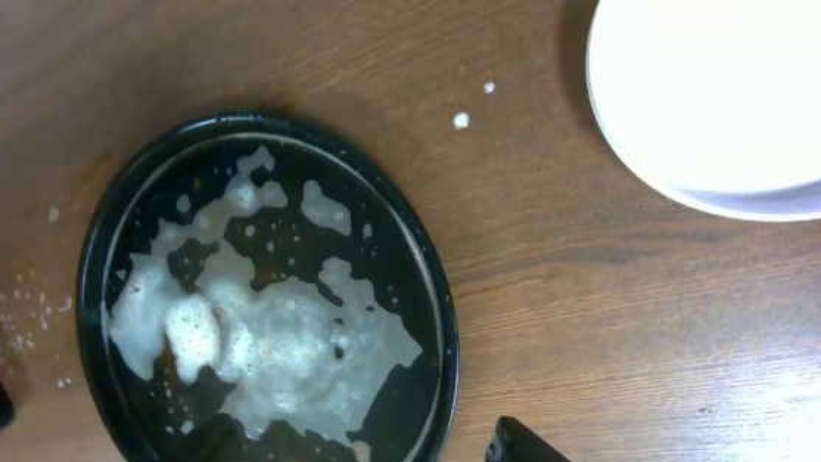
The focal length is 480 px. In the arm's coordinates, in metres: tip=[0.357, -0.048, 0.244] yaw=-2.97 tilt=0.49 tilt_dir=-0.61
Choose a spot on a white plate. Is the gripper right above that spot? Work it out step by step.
White plate: pixel (714, 71)
Where the gripper would land: (493, 286)
Offset right in the image ≈ 0.120 m
Offset up in the image ≈ 0.130 m
Image right, in the arm's axes = (cos(yaw), sin(yaw)) = (cos(-2.97), sin(-2.97)) = (-0.985, -0.171)
Image up, in the arm's axes = (-sin(yaw), cos(yaw)) = (0.171, -0.985)
Move = offset right × image right + offset up × image up = 0.120 × (-0.985, -0.171) + 0.130 × (0.171, -0.985) = (-0.096, -0.149) m
New position = tip + move = (0.357, -0.048) + (-0.096, -0.149) = (0.261, -0.197) m
Distance to move = √((-0.096)² + (-0.149)²) = 0.177 m
Lined up (within 0.02 m)? 0.177 ≥ 0.02, so no
